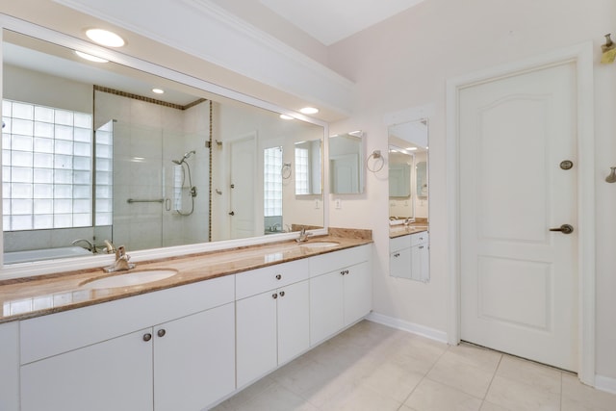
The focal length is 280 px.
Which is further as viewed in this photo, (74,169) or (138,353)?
(74,169)

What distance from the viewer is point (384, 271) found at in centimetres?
278

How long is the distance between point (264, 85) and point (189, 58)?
0.57m

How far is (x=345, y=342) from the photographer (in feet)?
8.05

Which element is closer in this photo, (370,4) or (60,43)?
(60,43)

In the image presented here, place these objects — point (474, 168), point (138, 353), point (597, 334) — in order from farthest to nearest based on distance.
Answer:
point (474, 168), point (597, 334), point (138, 353)

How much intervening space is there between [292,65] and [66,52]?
4.77 feet

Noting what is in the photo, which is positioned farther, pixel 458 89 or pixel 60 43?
pixel 458 89

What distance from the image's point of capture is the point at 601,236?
5.82 feet

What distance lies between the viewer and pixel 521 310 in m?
2.13

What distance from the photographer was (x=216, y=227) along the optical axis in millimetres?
2252

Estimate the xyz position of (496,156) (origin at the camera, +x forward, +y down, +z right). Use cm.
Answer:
(223, -39, 150)

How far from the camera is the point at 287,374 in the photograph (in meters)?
1.98

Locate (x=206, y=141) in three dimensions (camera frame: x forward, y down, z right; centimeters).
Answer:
(228, -52, -83)

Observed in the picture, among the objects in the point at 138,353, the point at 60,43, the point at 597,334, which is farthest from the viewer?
the point at 597,334

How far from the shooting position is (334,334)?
2.37 meters

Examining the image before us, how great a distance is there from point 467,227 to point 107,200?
8.95ft

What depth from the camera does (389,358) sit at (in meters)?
2.18

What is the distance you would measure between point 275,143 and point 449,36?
5.77ft

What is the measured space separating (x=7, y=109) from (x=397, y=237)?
280 cm

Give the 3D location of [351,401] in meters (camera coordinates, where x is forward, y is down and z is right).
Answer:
(1.71, 1.20, 0.27)

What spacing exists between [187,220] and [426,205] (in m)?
2.01

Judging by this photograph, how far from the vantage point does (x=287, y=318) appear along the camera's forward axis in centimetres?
195
